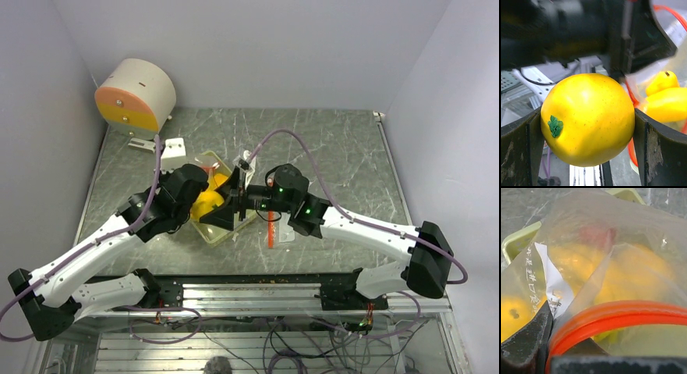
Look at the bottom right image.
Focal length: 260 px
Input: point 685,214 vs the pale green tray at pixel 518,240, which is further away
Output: point 685,214
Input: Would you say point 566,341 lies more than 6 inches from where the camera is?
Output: no
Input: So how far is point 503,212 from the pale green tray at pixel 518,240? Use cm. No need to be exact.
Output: 13
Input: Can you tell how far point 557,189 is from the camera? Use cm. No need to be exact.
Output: 46
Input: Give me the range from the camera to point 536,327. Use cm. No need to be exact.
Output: 10
